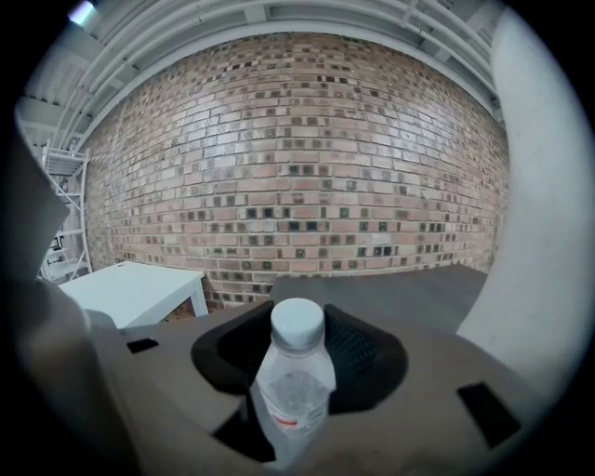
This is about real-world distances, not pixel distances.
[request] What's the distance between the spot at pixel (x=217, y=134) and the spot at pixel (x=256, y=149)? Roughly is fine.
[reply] 23 cm
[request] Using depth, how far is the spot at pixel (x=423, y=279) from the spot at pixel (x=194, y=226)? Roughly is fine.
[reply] 114 cm
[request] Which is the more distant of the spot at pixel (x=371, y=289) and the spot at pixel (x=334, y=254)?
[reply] the spot at pixel (x=334, y=254)
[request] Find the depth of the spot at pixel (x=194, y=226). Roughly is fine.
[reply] 60 cm
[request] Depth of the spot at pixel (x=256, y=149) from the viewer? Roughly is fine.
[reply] 55 cm
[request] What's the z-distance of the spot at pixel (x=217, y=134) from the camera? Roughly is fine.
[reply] 54 cm
